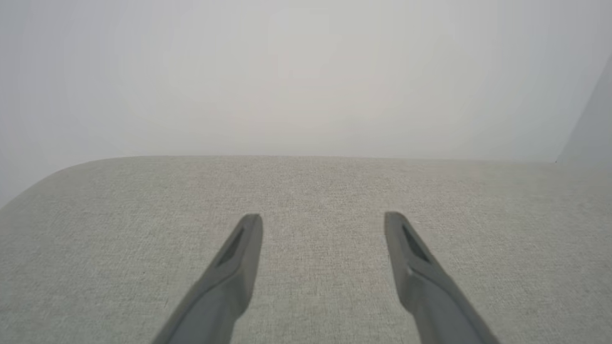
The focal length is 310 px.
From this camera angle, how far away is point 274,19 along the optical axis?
21.24 inches

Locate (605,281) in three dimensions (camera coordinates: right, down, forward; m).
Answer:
(0.259, 0.096, 0.241)

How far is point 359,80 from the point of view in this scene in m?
0.594

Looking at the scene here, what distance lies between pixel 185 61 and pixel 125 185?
0.283 metres

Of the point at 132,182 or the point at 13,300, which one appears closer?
the point at 13,300

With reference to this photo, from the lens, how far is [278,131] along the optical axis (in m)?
0.639

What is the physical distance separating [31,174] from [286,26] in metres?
0.618

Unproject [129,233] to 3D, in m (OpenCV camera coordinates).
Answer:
(-0.166, 0.058, 0.302)

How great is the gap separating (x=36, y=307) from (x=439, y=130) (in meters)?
0.673

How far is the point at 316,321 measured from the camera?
0.217 m

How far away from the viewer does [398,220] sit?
0.096m

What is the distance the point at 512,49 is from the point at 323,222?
55.6cm

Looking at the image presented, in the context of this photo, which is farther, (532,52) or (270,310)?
(532,52)

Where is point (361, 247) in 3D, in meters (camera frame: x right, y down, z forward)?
(0.050, 0.068, 0.275)

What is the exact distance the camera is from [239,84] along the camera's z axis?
0.593m

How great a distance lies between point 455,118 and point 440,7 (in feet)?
0.744

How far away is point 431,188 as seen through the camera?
365 mm

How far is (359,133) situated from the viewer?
0.648m

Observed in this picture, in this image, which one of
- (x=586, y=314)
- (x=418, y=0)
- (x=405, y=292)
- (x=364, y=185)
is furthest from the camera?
(x=418, y=0)

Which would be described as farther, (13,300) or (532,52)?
(532,52)

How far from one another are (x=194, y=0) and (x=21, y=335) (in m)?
0.503

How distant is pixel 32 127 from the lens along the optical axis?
2.037ft

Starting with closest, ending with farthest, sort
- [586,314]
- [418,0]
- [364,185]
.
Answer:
[586,314] < [364,185] < [418,0]
